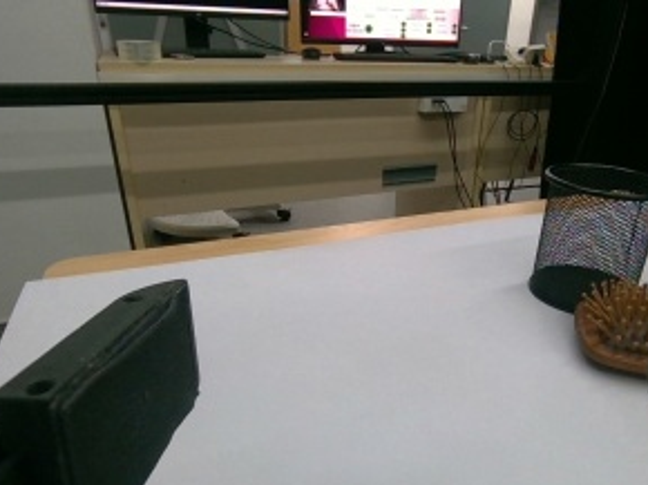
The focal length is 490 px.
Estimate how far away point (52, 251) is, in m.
1.308
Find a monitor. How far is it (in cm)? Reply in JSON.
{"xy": [376, 25], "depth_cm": 175.5}
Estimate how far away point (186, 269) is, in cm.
42.6
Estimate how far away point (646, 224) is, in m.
0.343
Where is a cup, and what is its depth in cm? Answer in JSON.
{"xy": [604, 197], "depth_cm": 33.1}
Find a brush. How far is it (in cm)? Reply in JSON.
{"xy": [620, 307], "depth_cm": 31.2}
